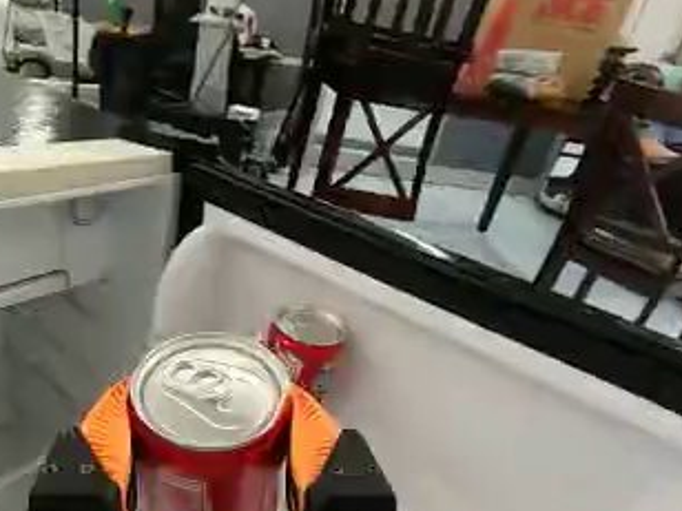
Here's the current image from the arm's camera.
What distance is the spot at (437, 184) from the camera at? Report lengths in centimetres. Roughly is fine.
Its depth is about 411 centimetres.

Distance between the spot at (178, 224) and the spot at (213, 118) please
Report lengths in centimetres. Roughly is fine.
Just about 133 centimetres.

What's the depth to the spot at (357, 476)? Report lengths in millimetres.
I'd estimate 144 millimetres.

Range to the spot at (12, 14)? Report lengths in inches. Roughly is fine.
Roughly 91 inches.

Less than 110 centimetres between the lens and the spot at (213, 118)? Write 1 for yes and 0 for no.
0

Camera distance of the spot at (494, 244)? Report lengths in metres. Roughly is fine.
The camera is 3.10 metres from the spot at (494, 244).

